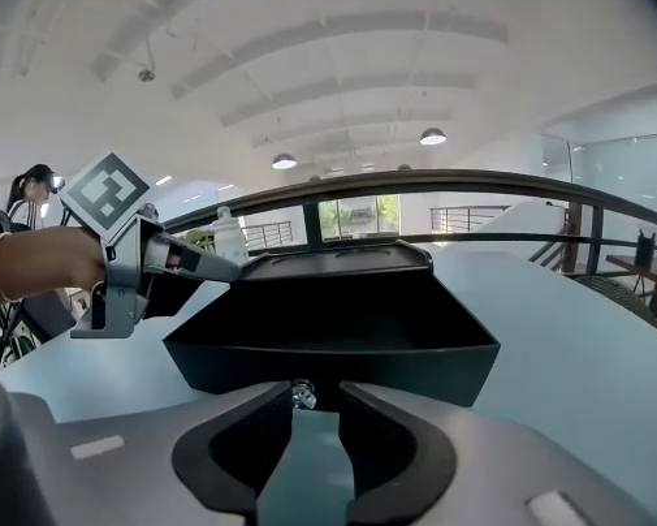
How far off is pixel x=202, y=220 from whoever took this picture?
32.2 inches.

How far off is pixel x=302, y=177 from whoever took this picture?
279.0 inches.

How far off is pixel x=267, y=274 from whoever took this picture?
9.6 inches.

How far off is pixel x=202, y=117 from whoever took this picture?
131.2 inches.

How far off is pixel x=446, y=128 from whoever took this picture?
184.9 inches.

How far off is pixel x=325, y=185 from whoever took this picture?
27.1 inches.

